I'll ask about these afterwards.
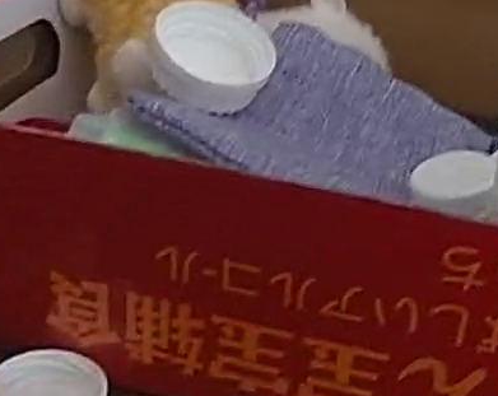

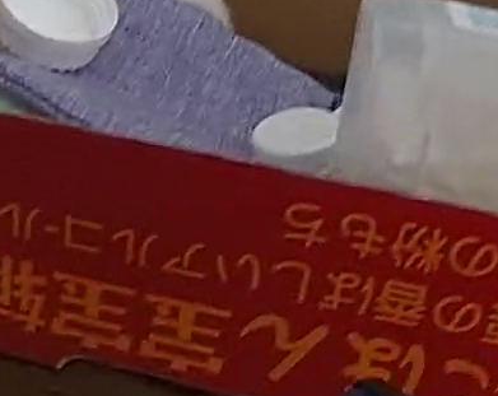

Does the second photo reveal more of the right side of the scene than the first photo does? yes
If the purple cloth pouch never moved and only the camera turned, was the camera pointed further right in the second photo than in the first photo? yes
